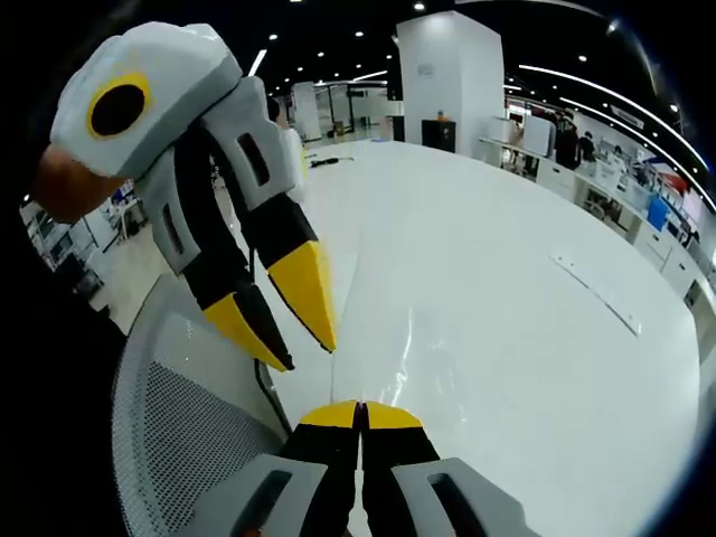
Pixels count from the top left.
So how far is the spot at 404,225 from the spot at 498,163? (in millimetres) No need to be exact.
My estimate is 2626 millimeters.
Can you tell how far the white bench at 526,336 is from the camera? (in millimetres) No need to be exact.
Approximately 278 millimeters.
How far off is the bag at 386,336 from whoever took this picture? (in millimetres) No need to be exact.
309 millimeters.
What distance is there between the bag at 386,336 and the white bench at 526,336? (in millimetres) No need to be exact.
I'd say 210 millimeters.
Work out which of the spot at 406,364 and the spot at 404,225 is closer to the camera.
Looks like the spot at 406,364.
